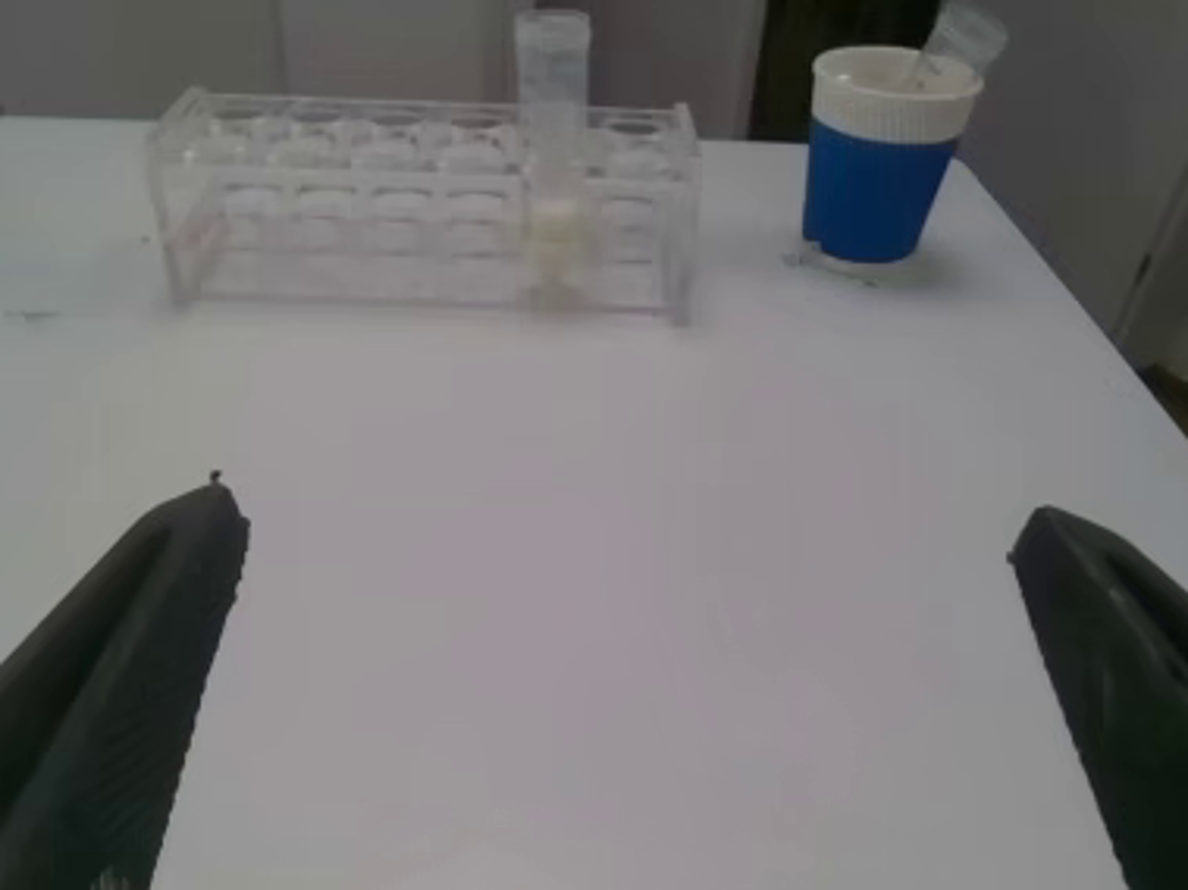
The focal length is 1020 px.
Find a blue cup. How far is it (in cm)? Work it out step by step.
Position in the image: (888, 114)
Endpoints: (808, 154), (949, 165)
Apparent size = √((949 - 808)² + (165 - 154)²) = 141 px
Real size ≈ 6.5 cm
Depth = focal length · real size / apparent size = 1020 · 6.5 / 141 = 47.0 cm
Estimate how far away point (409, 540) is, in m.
0.347
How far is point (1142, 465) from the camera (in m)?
0.394
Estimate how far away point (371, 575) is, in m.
0.333
